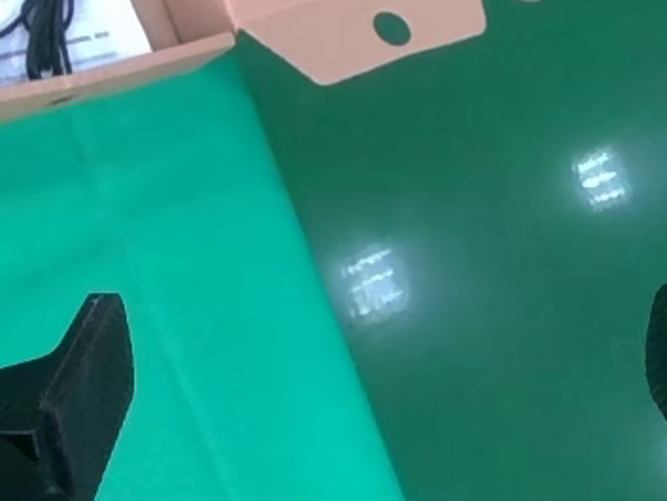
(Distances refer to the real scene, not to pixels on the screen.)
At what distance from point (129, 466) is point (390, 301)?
0.187 m

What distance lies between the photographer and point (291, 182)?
47.9 centimetres

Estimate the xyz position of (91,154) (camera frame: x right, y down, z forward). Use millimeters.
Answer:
(-121, -48, 414)

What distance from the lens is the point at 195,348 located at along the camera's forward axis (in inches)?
16.82

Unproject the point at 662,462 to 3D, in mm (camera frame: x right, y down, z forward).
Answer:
(254, 164, 631)

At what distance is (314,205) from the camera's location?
0.485 meters

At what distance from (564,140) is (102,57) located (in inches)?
13.90

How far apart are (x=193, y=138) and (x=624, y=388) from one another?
38.0 cm

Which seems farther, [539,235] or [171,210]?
[539,235]

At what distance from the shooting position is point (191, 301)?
43.1 centimetres

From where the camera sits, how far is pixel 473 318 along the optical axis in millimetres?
543

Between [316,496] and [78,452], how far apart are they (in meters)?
0.353

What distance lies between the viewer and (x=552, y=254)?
596 mm

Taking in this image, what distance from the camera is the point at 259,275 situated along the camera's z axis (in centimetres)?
45.7

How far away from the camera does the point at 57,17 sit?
40.9 centimetres

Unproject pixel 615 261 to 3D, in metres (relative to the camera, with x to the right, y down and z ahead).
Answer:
(0.218, 0.009, 0.637)

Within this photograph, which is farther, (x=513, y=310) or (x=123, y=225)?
(x=513, y=310)

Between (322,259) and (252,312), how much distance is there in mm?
57

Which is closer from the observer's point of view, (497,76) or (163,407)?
(163,407)

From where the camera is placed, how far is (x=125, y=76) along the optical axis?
394mm

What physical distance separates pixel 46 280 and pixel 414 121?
260 mm
